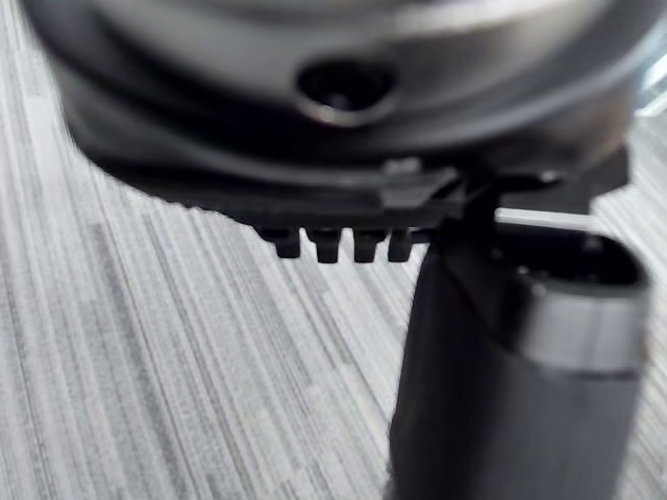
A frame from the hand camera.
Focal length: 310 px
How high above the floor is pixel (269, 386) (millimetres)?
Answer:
It's 0 mm up.
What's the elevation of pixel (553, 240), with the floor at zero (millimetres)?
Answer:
It's 486 mm up.
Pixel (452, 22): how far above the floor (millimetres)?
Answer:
It's 499 mm up.
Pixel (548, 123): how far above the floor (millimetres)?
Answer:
It's 496 mm up.
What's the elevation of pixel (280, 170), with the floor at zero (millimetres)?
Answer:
It's 476 mm up.
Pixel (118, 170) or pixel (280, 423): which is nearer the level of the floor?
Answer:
Pixel (280, 423) is lower.
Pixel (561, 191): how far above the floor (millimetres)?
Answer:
Its height is 490 mm.
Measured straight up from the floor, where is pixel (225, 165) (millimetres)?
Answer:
Its height is 474 mm.
